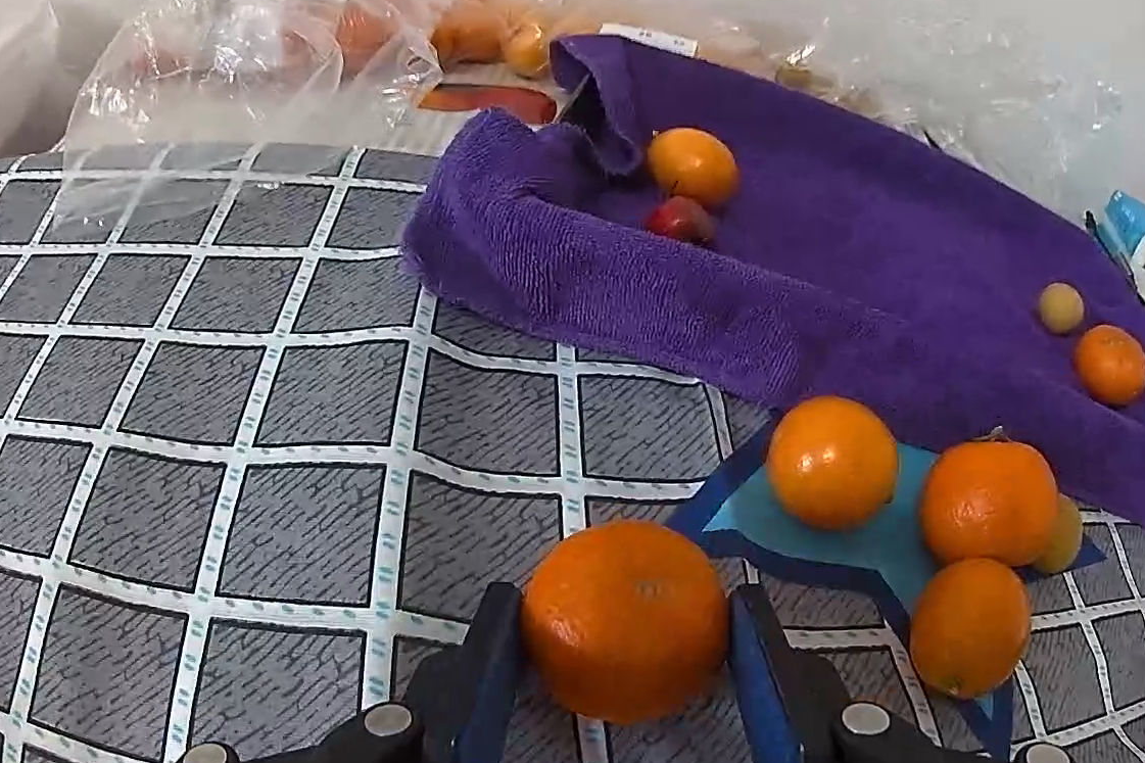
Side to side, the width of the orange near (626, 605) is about 1.4 inches.
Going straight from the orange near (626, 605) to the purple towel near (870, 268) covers 8.1 inches.
